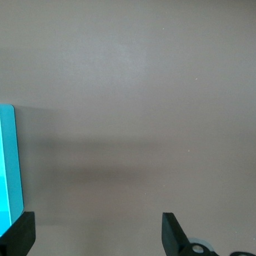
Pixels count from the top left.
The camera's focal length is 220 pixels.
Check the distance from my fingertips to the bin at pixel (12, 161). I need it in mm. Leave out the unit.

445

